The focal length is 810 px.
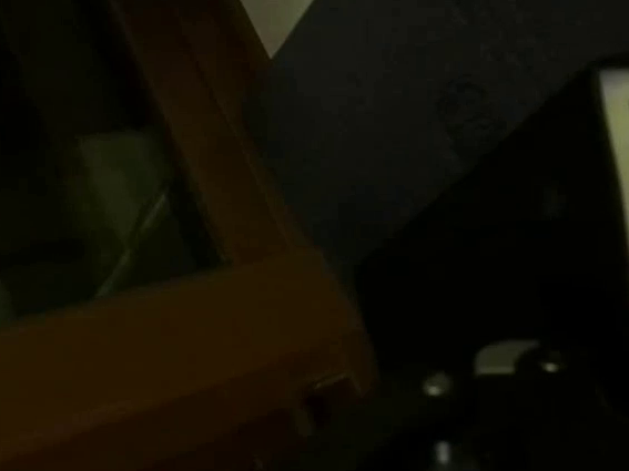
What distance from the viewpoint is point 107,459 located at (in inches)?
9.17

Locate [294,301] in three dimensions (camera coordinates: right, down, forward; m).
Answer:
(-0.005, 0.019, 0.232)

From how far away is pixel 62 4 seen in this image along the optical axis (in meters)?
0.362

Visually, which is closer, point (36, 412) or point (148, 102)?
point (36, 412)

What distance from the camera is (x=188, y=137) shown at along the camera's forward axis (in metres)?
0.310

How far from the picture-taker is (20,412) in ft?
0.611

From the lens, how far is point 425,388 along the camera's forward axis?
0.118 m

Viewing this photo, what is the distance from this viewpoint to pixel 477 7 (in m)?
0.220

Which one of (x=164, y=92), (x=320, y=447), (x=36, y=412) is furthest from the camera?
(x=164, y=92)

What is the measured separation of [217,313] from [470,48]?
0.100 meters

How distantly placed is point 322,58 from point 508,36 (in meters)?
0.080

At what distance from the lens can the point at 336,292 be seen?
239 mm

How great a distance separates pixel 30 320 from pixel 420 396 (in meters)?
0.115

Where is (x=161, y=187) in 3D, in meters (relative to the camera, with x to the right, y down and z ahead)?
(-0.056, -0.018, 0.326)

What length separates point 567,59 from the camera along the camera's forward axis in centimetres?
20.0

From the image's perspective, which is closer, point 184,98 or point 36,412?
point 36,412

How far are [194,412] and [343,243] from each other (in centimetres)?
8.6

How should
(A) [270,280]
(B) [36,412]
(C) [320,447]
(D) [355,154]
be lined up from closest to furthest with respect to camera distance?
1. (C) [320,447]
2. (B) [36,412]
3. (A) [270,280]
4. (D) [355,154]

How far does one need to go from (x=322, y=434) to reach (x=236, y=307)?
0.114m

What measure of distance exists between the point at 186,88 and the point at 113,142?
4.4 cm

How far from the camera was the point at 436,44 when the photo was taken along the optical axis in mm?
235

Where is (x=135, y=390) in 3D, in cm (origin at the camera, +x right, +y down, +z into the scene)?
(-4.0, 3.6, 19.9)

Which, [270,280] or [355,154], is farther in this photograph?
[355,154]
